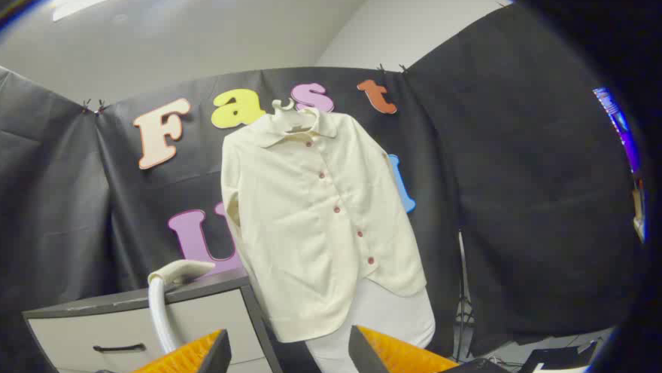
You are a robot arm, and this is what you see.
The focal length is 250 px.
> What is the depth value of the grey drawer cabinet at [141, 325]? Measure in centimetres. Leave out the unit.
22.6
> Nearer to camera: the cream button-up shirt at [323, 219], or point [226, 310]?
point [226, 310]
> Is point [418, 154] at a shallower depth than the white mannequin torso at [397, 314]?
Nope
> Compare the depth of point [401, 207] and point [415, 296]. Which is farther?
point [401, 207]
> Quick one: point [363, 167] or point [395, 77], which is farther out from the camera?
point [395, 77]
> How far is point [414, 318] from where the picture was taken? Measure in centimetres. Leave out the unit.
48.6
> Length of the straight line joining point [226, 310] and the grey drawer cabinet at [141, 325]? Measure in centimetres. Leave out the unit.
14.5
> how far away is the cream button-up shirt at [323, 219] from the white mannequin torso at [397, 314]
Measure in centimetres. Leave out the unit.
30.6
